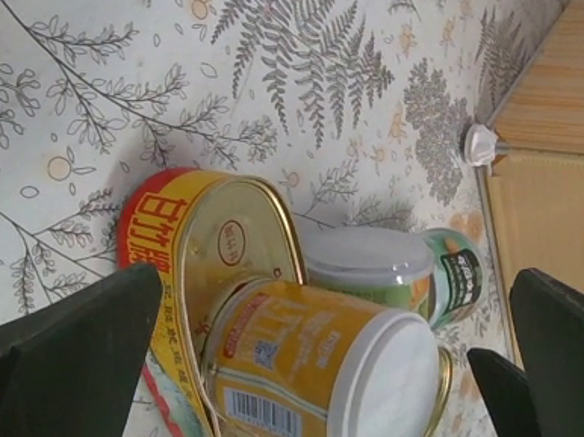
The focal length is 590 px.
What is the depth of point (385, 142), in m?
0.395
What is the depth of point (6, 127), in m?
0.199
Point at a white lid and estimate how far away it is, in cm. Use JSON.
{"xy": [388, 380], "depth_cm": 20.7}
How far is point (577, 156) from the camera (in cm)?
45.4
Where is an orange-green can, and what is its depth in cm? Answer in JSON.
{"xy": [324, 372], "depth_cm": 20.1}
